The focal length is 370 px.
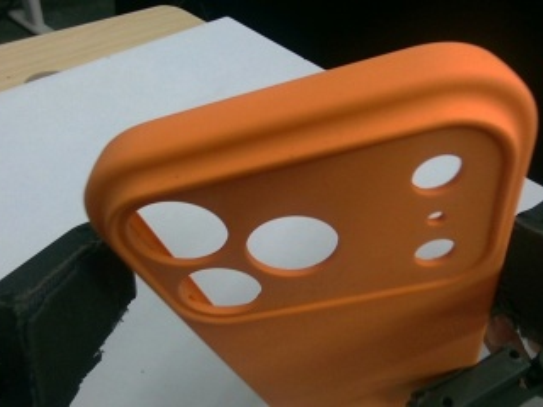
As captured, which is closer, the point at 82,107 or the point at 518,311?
the point at 518,311

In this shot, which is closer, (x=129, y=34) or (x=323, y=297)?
(x=323, y=297)

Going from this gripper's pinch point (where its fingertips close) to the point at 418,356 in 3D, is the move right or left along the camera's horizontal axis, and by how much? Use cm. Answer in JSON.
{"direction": "right", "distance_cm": 3.4}

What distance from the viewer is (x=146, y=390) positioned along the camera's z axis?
186 mm

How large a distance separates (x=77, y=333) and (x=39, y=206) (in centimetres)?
20.8

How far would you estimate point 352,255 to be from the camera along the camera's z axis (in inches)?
2.80

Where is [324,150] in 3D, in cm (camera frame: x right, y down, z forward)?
(0.9, -0.9, 6.0)

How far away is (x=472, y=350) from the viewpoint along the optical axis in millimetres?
113

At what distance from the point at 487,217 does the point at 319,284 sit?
34mm

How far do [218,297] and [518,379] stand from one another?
0.16 meters

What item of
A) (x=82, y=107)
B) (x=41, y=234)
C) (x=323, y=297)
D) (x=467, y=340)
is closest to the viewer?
(x=323, y=297)

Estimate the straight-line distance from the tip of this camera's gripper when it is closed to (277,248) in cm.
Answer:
15.2

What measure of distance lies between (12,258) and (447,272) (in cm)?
23.2

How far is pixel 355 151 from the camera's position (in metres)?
0.06

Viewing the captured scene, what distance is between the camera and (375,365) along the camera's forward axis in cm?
11.4

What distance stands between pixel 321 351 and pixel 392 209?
63 millimetres

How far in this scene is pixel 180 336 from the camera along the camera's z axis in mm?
208

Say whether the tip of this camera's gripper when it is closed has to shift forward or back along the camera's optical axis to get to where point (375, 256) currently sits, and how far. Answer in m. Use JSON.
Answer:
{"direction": "back", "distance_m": 0.039}

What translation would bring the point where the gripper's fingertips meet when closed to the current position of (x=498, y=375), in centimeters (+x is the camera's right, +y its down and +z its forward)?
(5.9, 4.7, 0.1)

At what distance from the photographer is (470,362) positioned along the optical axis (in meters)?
0.12

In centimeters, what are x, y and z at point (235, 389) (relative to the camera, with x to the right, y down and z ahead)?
(-1.9, 9.9, 19.6)

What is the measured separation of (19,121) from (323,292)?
0.983ft

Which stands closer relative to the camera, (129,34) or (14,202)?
(14,202)

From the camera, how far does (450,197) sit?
0.06 m

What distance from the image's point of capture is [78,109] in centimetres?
30.6

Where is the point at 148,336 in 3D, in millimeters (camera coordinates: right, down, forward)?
(-68, 73, 204)

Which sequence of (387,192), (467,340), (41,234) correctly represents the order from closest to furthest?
(387,192) → (467,340) → (41,234)
